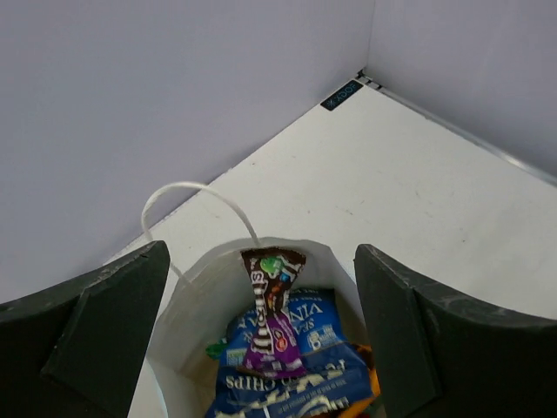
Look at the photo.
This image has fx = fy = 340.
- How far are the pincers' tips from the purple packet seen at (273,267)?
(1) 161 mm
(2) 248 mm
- 1
